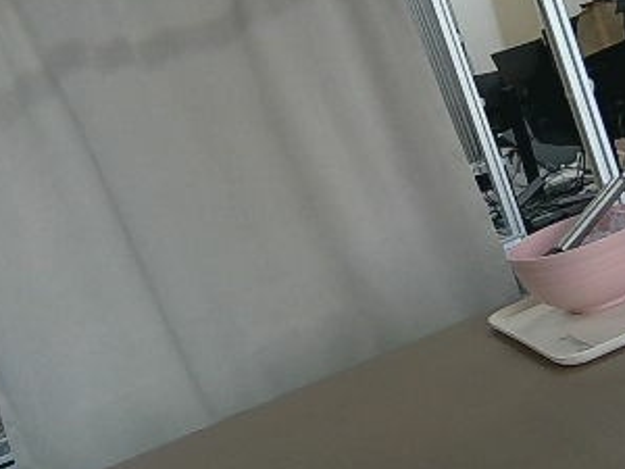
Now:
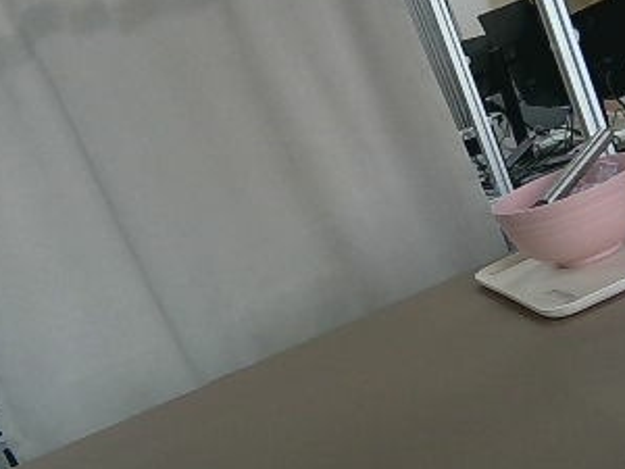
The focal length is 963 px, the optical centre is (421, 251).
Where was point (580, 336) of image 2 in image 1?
[592, 385]
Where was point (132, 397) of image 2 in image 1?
[144, 428]
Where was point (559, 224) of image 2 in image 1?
[572, 272]
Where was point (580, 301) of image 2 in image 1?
[593, 349]
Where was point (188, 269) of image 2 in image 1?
[203, 303]
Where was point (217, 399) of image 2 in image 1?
[233, 436]
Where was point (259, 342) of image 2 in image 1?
[271, 376]
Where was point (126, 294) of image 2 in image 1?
[141, 326]
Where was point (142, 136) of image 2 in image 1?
[162, 171]
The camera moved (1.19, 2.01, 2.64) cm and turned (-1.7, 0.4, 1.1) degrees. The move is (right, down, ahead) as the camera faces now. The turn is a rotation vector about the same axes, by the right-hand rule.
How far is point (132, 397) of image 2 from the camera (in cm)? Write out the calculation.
In image 1: (144, 428)
Lens distortion: small
Corrected for the turn = (144, 428) rotated by (1.7, -0.4, -1.1) degrees = (141, 404)
Disparity in x = 141 - 132 = 9 px, too small to triangulate
Depth ≈ 189.7 cm
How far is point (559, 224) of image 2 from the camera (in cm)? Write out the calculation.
In image 1: (572, 272)
Lens distortion: small
Corrected for the turn = (572, 272) rotated by (1.7, -0.4, -1.1) degrees = (565, 241)
Disparity in y = 241 - 224 = 17 px
Pixels from centre = 241 - 251 = -10 px
Depth = (focal length · move down - pixels from centre · move ahead) / disparity = (963 · 2.01 - (-10) · 2.64) / 17 = (1935.63 - (-26.4)) / 17 = 1962.03 / 17 = 115.4 cm
